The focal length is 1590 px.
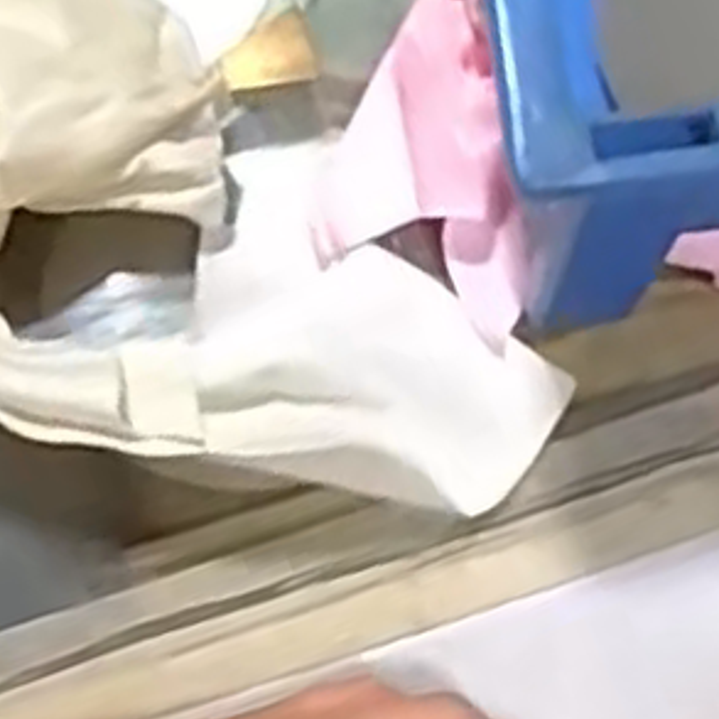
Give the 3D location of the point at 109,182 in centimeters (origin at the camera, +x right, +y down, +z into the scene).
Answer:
(-5.4, -3.8, 34.9)

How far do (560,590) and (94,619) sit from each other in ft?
0.329

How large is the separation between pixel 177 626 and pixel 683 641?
0.354ft

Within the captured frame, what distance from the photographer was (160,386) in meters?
0.346

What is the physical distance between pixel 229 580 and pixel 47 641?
0.041m

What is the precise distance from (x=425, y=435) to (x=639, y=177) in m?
0.088

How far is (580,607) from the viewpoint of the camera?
0.340 meters

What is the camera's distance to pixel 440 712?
301mm

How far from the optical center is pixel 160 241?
36.5 centimetres

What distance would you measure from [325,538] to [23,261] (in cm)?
9.2

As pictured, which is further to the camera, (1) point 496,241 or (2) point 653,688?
(1) point 496,241

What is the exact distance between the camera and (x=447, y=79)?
0.378 meters

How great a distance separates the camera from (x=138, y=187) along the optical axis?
1.153 ft

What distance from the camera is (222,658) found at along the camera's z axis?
33.4 cm

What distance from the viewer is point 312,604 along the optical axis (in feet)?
1.110

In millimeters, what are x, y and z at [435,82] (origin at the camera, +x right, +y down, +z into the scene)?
(17, -64, 377)

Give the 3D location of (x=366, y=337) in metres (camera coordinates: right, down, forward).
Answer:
(0.002, -0.005, 0.358)

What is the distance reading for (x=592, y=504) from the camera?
1.147 feet

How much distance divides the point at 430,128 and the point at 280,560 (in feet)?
0.345
